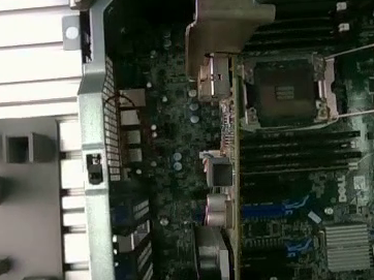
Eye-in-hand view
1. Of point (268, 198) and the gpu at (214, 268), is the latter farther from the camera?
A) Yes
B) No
B) No
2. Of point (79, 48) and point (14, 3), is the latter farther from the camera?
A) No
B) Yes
B) Yes
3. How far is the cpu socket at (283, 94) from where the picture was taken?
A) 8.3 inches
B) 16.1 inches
B) 16.1 inches
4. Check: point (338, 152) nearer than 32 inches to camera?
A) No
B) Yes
B) Yes
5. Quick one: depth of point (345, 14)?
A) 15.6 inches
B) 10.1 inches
A) 15.6 inches
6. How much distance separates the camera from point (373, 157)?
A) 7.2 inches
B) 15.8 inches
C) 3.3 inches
B) 15.8 inches
